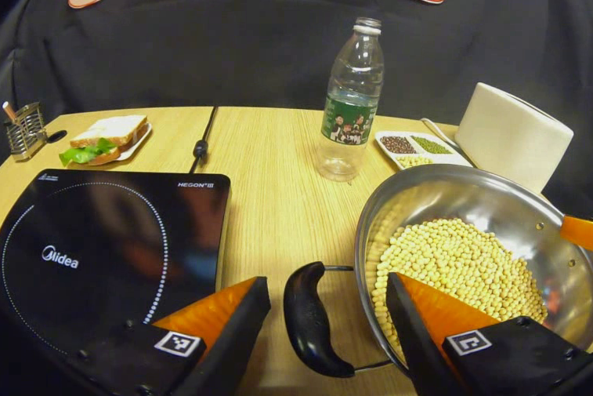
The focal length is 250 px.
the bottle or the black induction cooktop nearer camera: The black induction cooktop.
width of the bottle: 0.060m.
